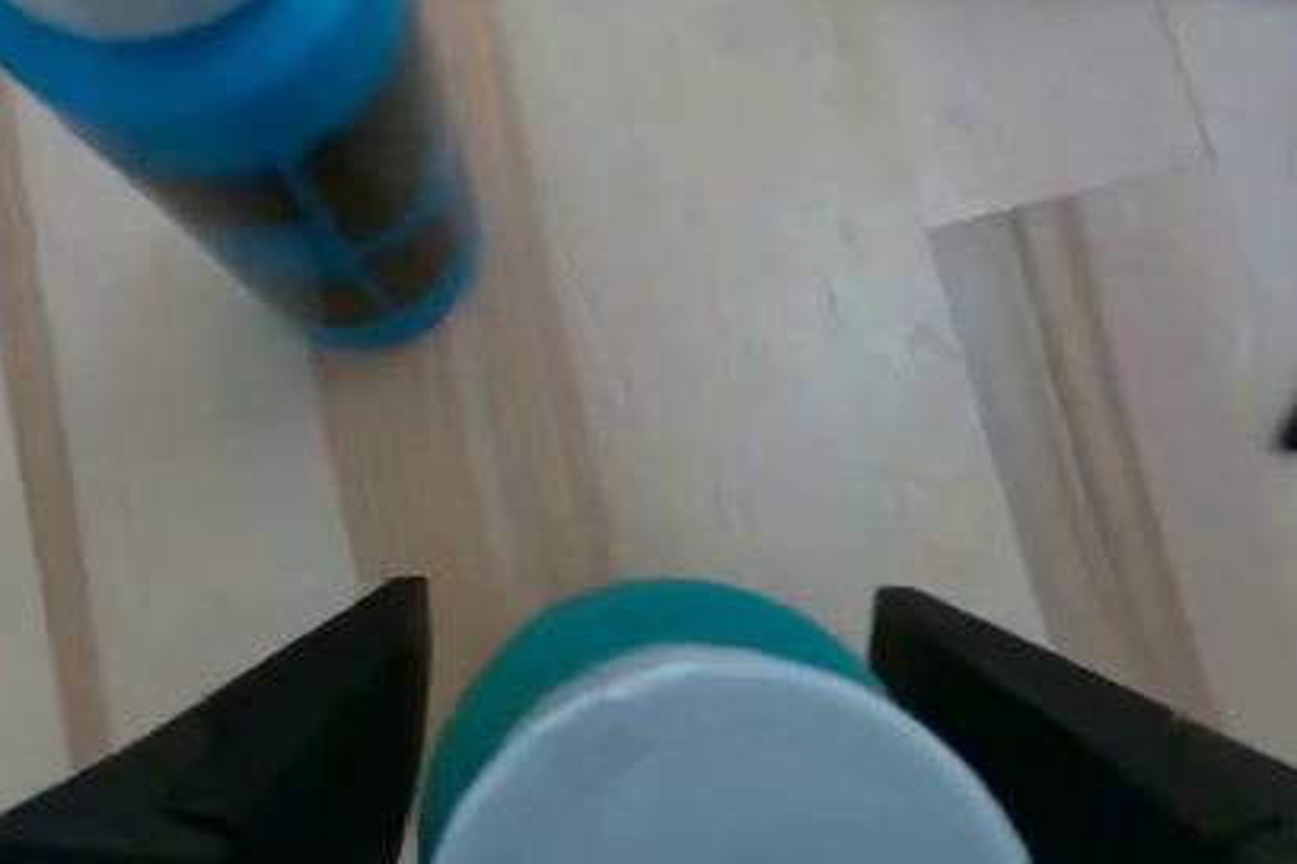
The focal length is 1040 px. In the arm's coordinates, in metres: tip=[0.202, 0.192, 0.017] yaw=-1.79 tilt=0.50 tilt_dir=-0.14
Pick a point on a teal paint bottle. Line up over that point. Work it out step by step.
Teal paint bottle: pixel (724, 795)
Where the gripper would land: (658, 626)
Gap right in the image ~ 0.001 m
Gap up in the image ~ -0.007 m
Image right, in the arm's axes = (cos(yaw), sin(yaw)) = (cos(-1.79), sin(-1.79)) = (-0.217, -0.976)
Image up, in the arm's axes = (-sin(yaw), cos(yaw)) = (0.976, -0.217)
Move = gap right * image right + gap up * image up = 0.001 * (-0.217, -0.976) + (-0.007) * (0.976, -0.217) = (-0.007, 0.001) m
New position = tip + move = (0.202, 0.192) + (-0.007, 0.001) = (0.195, 0.193) m
Distance to move = sqrt((-0.007)**2 + 0.001**2) = 0.007 m
Lined up already (within 0.02 m)? 0.007 < 0.02, so yes
